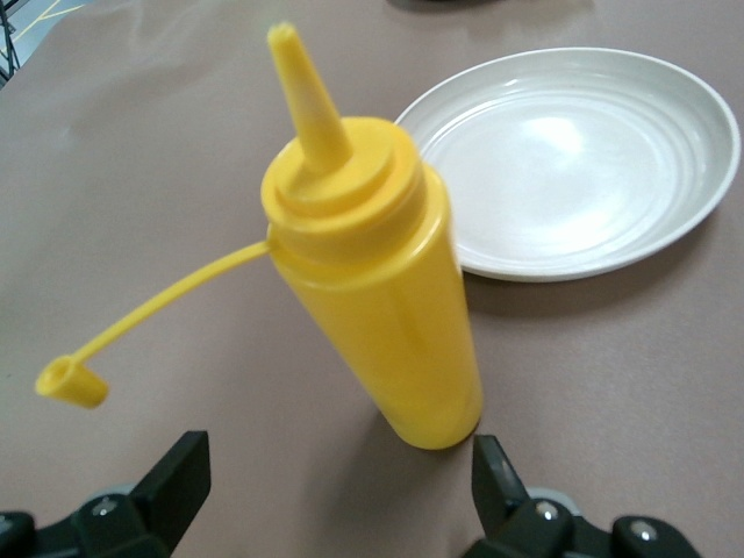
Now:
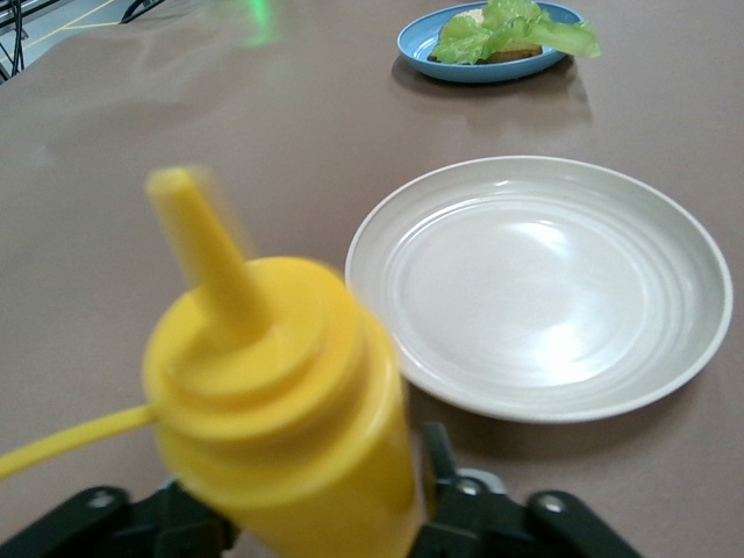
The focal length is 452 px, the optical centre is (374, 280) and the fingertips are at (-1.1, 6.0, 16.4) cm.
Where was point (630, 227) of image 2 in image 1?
[639, 102]
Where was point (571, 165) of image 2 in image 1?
[576, 52]
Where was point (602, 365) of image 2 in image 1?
[622, 227]
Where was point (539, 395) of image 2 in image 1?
[567, 258]
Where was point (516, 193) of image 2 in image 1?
[525, 90]
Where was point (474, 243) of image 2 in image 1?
[491, 143]
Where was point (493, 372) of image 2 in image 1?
[522, 250]
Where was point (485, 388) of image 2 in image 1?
[516, 261]
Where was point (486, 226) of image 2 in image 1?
[500, 126]
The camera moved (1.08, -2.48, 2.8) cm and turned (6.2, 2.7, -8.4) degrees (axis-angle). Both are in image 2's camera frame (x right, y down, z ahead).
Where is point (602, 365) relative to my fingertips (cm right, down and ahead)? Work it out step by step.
In image 1: (622, 227)
Lens distortion: small
With the camera's turn undone = (622, 227) rotated by (-6.2, -2.7, 8.4) degrees = (596, 311)
Disparity in y = 311 - 365 = -54 px
Pixels from centre = 311 - 280 = 31 px
Depth = (focal length * move down - pixels from centre * move ahead) / disparity = (452 * (-2.48) - 31 * 2.8) / (-54) = (-1120.96 - 86.8) / (-54) = -1207.76 / (-54) = 22.4 cm
Right of the camera = (x - centre x) * depth / focal length = (602 - 374) * 22.4 / 452 = 11.3 cm
Down from the camera = (y - centre y) * depth / focal length = (365 - 280) * 22.4 / 452 = 4.2 cm
Offset = (right, down, depth) - fingertips = (11.3, 4.2, 22.4) - (-1.1, 6.0, 16.4) = (12.4, -1.8, 6.0) cm
Between the fingers? no
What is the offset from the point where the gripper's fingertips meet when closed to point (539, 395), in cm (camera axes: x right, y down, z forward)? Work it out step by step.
In image 1: (567, 258)
Lens distortion: small
With the camera's turn undone = (567, 258) rotated by (-6.2, -2.7, 8.4) degrees = (541, 333)
Disparity in y = 333 - 395 = -62 px
Pixels from centre = 333 - 280 = 53 px
Depth = (focal length * move down - pixels from centre * move ahead) / disparity = (452 * (-2.48) - 53 * 2.8) / (-62) = (-1120.96 - 148.4) / (-62) = -1269.36 / (-62) = 20.5 cm
Right of the camera = (x - centre x) * depth / focal length = (539 - 374) * 20.5 / 452 = 7.5 cm
Down from the camera = (y - centre y) * depth / focal length = (395 - 280) * 20.5 / 452 = 5.2 cm
Offset = (right, down, depth) - fingertips = (7.5, 5.2, 20.5) - (-1.1, 6.0, 16.4) = (8.6, -0.8, 4.1) cm
Between the fingers? no
